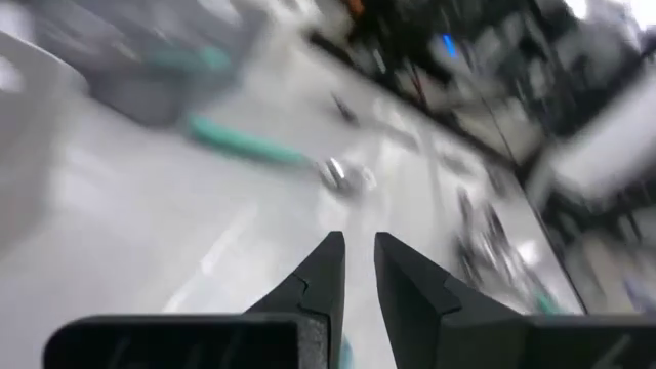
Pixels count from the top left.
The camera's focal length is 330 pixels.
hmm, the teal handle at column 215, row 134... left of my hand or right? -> left
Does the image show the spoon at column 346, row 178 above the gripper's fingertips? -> yes
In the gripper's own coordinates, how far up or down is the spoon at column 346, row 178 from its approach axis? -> 5.3 centimetres down
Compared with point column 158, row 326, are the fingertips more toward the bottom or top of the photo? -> top
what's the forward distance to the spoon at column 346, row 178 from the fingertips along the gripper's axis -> 22.9 centimetres
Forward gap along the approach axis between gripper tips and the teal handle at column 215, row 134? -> 18.8 centimetres
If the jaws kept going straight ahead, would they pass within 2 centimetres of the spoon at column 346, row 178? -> no
